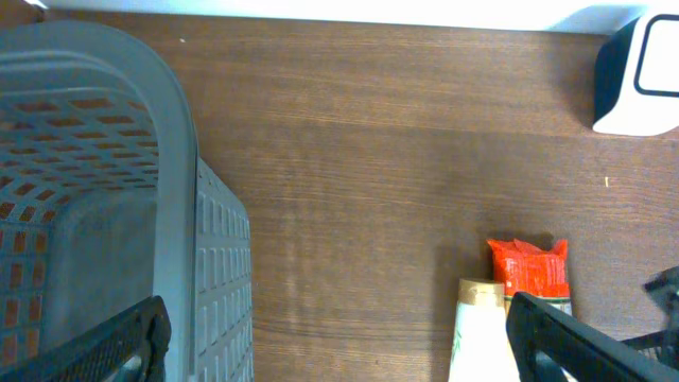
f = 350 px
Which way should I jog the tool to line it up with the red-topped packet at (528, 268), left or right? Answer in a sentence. Aligning the TCP with the red-topped packet at (528, 268) requires a shift to the right.
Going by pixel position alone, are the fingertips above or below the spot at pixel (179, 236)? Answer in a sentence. In the image, the fingertips are below the spot at pixel (179, 236).
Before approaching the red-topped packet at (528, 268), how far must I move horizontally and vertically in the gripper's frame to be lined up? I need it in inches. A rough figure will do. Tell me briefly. The gripper should go 8 inches right and 7 inches down.
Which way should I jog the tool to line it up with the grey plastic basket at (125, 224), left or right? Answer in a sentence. Aligning the TCP with the grey plastic basket at (125, 224) requires a shift to the left.
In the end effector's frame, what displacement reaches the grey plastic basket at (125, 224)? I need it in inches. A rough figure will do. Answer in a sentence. The gripper should go 11 inches left, 6 inches down and 12 inches forward.
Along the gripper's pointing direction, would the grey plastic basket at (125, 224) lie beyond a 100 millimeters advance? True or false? true
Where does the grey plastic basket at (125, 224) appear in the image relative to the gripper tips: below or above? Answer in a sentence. In the image, the grey plastic basket at (125, 224) is above the gripper tips.
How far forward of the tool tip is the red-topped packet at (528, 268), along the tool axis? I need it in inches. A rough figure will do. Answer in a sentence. Depth-wise, along the approach, the red-topped packet at (528, 268) lies in front of the fingers by 9 inches.
